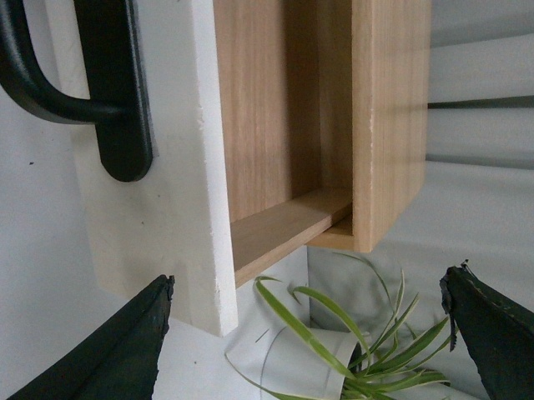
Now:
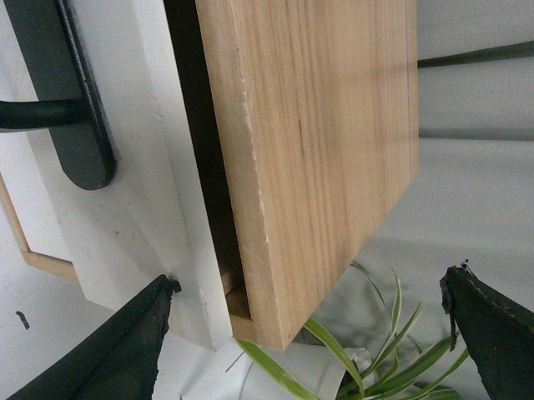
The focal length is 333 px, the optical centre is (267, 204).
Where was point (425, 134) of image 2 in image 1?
[429, 158]
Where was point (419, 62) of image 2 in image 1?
[428, 104]
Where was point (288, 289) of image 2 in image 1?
[373, 219]
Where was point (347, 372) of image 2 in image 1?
[358, 344]
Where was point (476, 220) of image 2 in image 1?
[464, 227]
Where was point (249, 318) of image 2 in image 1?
[350, 234]
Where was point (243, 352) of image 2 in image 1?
[270, 326]
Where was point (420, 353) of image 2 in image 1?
[414, 339]
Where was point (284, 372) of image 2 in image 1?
[311, 335]
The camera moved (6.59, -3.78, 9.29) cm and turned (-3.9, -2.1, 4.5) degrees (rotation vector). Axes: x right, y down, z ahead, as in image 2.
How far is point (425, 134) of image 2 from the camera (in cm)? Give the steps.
Match in image 1: (429, 158)
Lens distortion: small
With the camera's turn undone = (429, 158) rotated by (3.9, 2.1, -4.5) degrees = (441, 120)
Parallax in x = 441 − 425 = 16 px
Pixels from centre = 441 − 267 = 174 px
Depth = (focal length × move right − pixels from centre × move ahead) ÷ parallax = (333 × 6.59 − 174 × 9.29) ÷ 16 = (2194.47 − 1616.46) ÷ 16 = 578.01 ÷ 16 = 36.1 cm
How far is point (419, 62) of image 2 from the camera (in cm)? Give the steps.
Match in image 1: (428, 104)
Lens distortion: small
With the camera's turn undone = (428, 104) rotated by (3.9, 2.1, -4.5) degrees = (438, 63)
Parallax in x = 438 − 419 = 19 px
Pixels from centre = 438 − 267 = 171 px
Depth = (focal length × move right − pixels from centre × move ahead) ÷ parallax = (333 × 6.59 − 171 × 9.29) ÷ 19 = (2194.47 − 1588.59) ÷ 19 = 605.88 ÷ 19 = 31.9 cm
